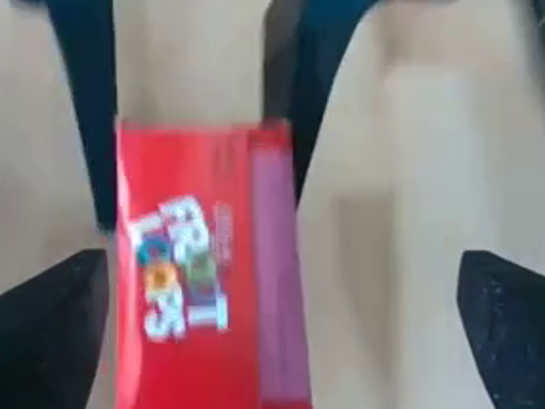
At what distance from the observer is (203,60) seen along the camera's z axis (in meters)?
0.309

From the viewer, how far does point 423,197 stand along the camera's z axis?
308 millimetres

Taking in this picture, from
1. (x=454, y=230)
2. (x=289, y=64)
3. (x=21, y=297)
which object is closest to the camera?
(x=21, y=297)

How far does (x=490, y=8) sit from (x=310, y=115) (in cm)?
25.3

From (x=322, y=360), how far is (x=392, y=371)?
32 mm

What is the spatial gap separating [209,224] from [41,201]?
0.164 metres

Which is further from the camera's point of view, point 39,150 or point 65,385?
point 39,150

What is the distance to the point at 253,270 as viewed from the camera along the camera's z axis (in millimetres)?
128

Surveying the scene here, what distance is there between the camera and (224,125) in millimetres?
299

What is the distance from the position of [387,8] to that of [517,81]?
8.2 centimetres

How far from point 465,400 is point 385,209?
0.091 m

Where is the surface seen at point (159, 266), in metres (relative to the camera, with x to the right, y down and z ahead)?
(-0.023, 0.012, 0.123)

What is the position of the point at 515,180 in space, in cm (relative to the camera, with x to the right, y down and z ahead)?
(12.3, -1.3, 32.3)

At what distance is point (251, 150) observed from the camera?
5.37 inches

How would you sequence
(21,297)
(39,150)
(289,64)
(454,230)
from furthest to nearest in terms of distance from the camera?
(454,230), (39,150), (289,64), (21,297)

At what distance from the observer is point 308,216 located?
29.2cm

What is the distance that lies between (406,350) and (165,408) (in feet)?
0.595

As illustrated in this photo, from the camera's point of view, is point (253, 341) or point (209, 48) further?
point (209, 48)

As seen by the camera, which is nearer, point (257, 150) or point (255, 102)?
point (257, 150)

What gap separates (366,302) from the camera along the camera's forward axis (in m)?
0.284

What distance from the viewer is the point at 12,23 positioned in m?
0.292

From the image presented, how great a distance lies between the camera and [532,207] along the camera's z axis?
320 millimetres

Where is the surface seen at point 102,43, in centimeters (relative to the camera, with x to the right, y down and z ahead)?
(-3.9, -3.7, 13.8)
